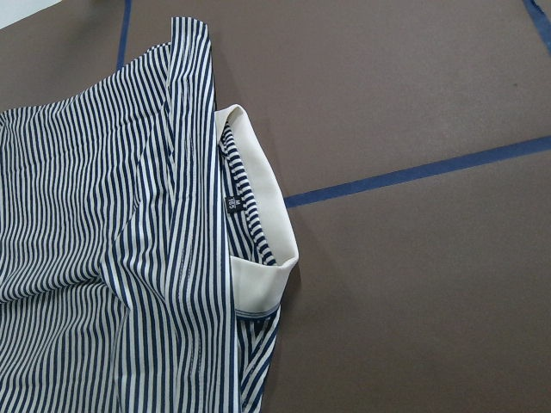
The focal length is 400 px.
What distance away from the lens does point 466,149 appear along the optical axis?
0.924 feet

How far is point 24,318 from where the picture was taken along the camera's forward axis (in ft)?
1.16

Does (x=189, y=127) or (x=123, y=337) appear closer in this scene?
(x=123, y=337)

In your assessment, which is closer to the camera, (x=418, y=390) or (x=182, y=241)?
(x=418, y=390)

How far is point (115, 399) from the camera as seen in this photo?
0.941 ft

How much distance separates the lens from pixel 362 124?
319mm

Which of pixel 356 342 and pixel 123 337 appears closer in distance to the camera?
pixel 356 342

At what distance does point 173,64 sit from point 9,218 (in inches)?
9.21

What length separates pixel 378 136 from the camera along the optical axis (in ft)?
1.02

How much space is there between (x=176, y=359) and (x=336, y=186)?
0.17m

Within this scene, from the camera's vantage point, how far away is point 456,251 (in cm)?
25.6

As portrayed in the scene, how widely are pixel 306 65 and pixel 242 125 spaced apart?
8.4 cm

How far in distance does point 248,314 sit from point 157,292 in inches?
3.04

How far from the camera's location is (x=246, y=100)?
37.5cm

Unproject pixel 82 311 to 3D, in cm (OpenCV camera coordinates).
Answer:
(-16.2, 8.8, 33.1)

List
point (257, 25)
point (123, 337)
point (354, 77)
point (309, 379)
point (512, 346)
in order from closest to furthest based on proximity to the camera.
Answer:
1. point (512, 346)
2. point (309, 379)
3. point (123, 337)
4. point (354, 77)
5. point (257, 25)

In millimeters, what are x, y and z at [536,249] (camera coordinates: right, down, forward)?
(158, 27, 241)

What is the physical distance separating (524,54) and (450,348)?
0.22m

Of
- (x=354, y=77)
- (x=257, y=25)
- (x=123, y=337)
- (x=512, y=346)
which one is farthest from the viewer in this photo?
(x=257, y=25)

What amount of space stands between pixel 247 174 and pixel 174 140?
0.276ft

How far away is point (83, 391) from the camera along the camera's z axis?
299 mm

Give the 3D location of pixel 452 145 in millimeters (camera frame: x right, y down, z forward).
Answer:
(126, -43, 286)

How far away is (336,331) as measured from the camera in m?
0.26
